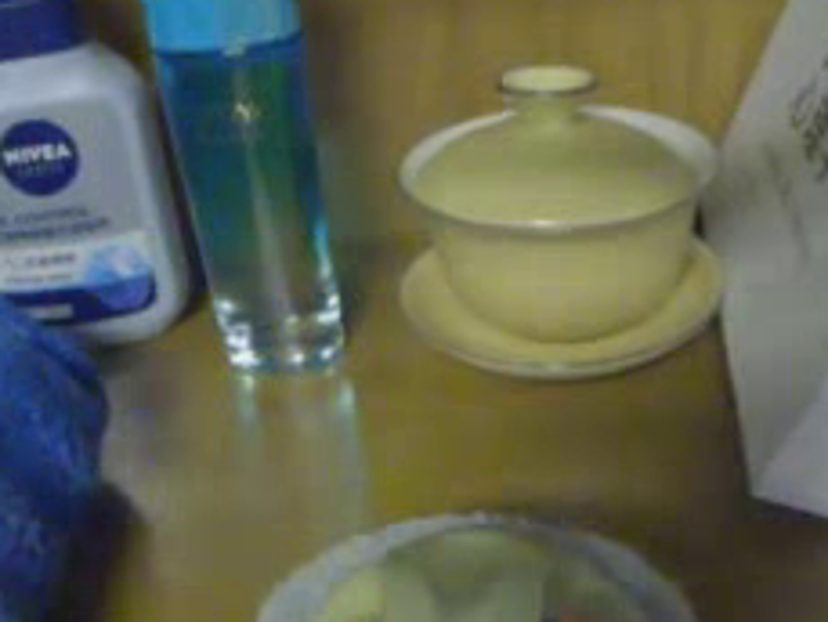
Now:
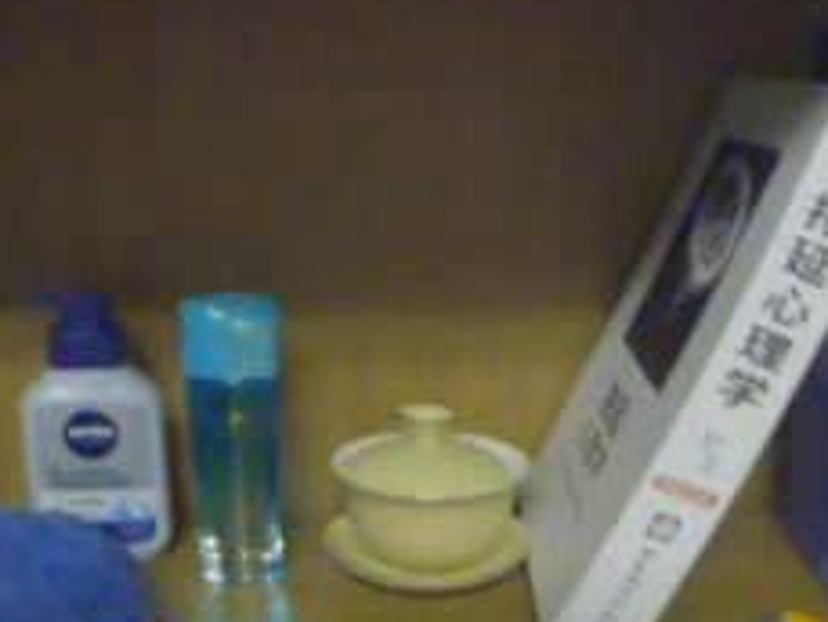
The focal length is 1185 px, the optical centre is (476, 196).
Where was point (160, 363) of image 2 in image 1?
[131, 36]
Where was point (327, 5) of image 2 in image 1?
out of view
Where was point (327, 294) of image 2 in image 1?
out of view
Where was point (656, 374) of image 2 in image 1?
out of view
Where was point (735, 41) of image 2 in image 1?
out of view
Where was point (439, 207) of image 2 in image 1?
out of view
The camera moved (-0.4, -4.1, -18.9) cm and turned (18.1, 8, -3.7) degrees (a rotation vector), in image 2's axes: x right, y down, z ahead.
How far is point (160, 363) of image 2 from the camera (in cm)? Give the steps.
In image 1: (131, 36)
Lens distortion: too large to triangulate
Depth ~ 53.9 cm
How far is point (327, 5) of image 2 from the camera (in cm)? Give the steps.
In image 1: out of view, so can't triangulate
Depth ~ 53.5 cm
